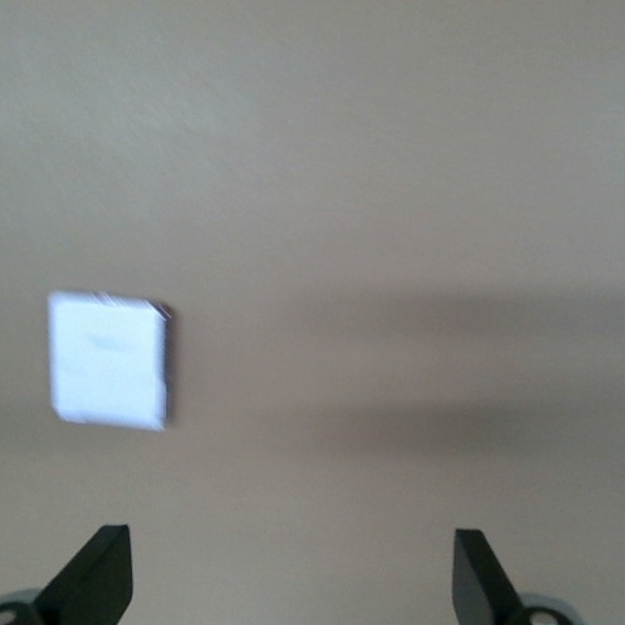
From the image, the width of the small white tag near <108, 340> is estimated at 8.0 cm.
